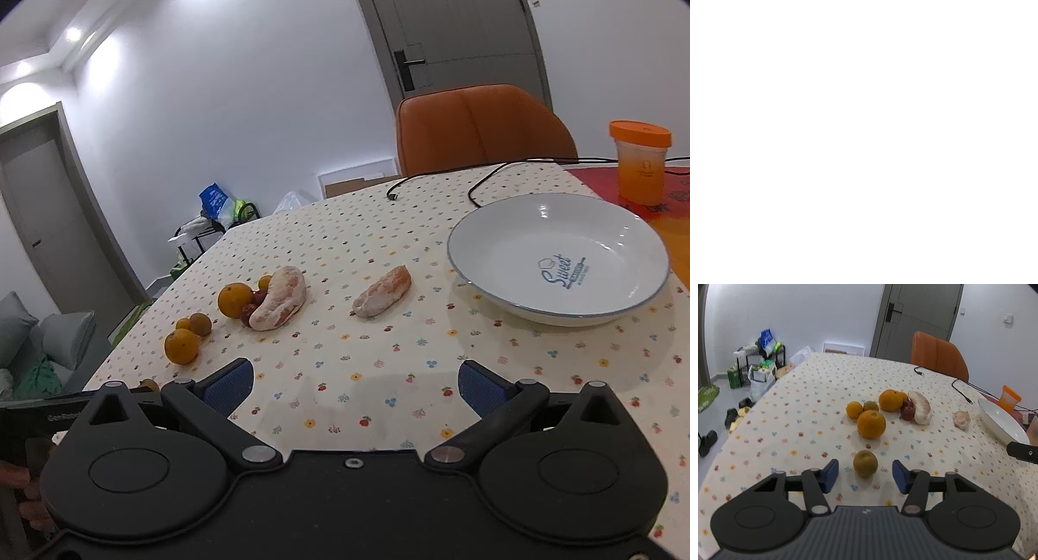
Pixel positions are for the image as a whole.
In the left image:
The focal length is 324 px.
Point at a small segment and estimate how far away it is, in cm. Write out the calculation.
Pixel: (382, 290)
Endpoints: (356, 315), (409, 273)
Size in the image = √((409 - 356)² + (315 - 273)²) = 68 px
True size ≈ 6.2 cm
Distance = focal length × true size / size in the image = 324 × 6.2 / 68 = 29.5 cm
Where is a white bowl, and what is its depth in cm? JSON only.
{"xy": [612, 241], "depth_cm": 23.8}
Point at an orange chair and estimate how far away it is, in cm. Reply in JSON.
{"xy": [483, 128], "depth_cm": 66.1}
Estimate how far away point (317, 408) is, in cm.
21.1
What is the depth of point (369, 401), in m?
0.20
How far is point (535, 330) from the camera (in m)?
0.21
